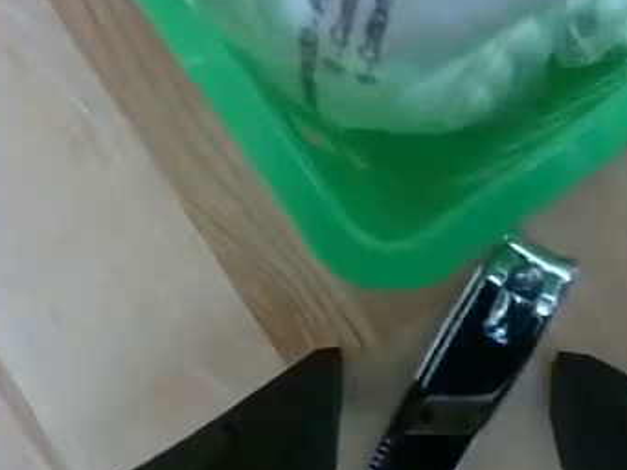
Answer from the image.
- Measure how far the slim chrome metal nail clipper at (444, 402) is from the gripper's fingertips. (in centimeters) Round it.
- 1cm
